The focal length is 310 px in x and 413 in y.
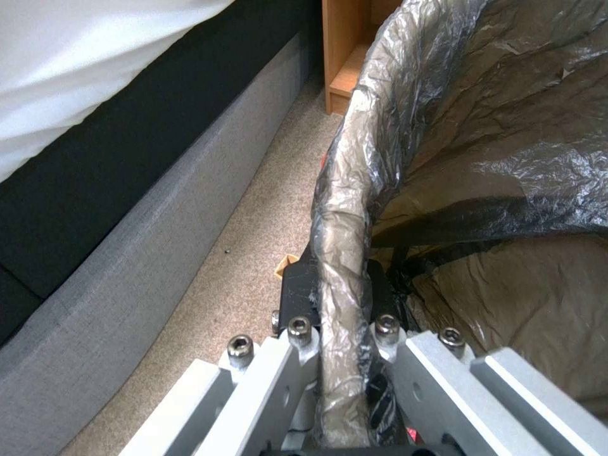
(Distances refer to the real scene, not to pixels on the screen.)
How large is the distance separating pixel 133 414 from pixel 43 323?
0.187 m

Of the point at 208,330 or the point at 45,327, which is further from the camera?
the point at 208,330

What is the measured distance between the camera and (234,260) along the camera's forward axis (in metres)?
0.663

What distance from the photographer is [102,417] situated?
0.517 metres

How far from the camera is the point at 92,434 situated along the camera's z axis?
50.5 cm

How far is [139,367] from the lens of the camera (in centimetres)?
56.1

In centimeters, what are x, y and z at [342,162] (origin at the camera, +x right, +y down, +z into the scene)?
(1.5, -1.9, 11.7)

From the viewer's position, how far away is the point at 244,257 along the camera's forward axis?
0.664 metres

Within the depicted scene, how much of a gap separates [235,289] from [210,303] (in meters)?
0.054

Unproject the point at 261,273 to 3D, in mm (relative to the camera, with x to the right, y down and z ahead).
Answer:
(-85, 66, 637)

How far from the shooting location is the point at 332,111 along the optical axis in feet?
2.991

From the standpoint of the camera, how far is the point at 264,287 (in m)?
0.620

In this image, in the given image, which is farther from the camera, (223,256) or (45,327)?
(223,256)

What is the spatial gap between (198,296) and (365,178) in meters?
0.576

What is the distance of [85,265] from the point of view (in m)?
0.440

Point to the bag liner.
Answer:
(481, 126)

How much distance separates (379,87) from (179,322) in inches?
22.78
